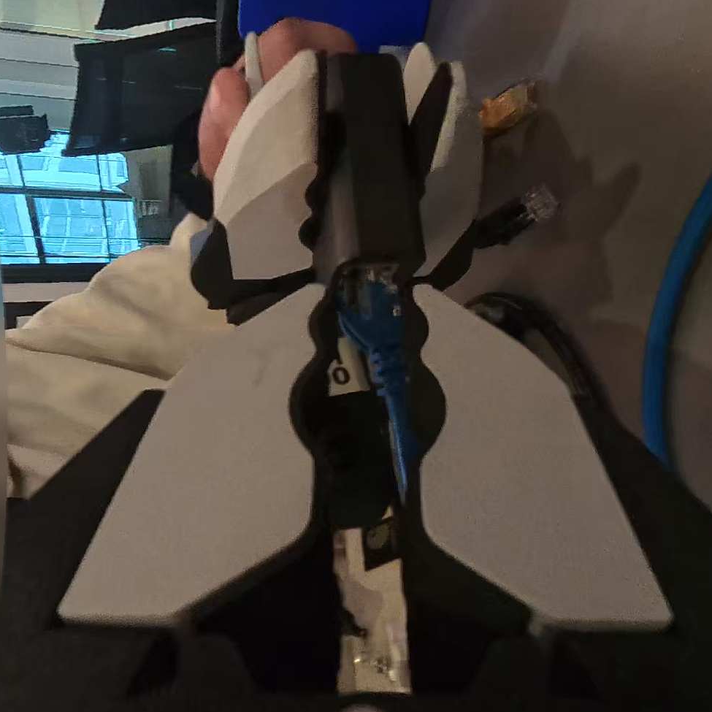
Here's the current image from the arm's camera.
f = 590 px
How far back from the lens is the surface at x=659, y=619 (inches)? Return JSON.
=> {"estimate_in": 2.5}
I want to know how far the surface at x=564, y=245 is from the camera. In inches, please. Return JSON.
=> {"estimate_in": 8.4}
what is distance between the surface at x=199, y=35 and the surface at x=432, y=437
In inches, please. Return JSON.
=> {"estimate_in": 63.7}
Determine whether the surface at x=486, y=604 or the surface at x=705, y=243 is closer to the camera. Return JSON.
=> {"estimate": "surface at x=486, y=604"}
For this image, determine the depth of the surface at x=432, y=437. In inches, please. Return JSON.
=> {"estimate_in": 3.8}
Check: the surface at x=199, y=35 nearer than 20in to camera? Return JSON.
=> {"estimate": false}
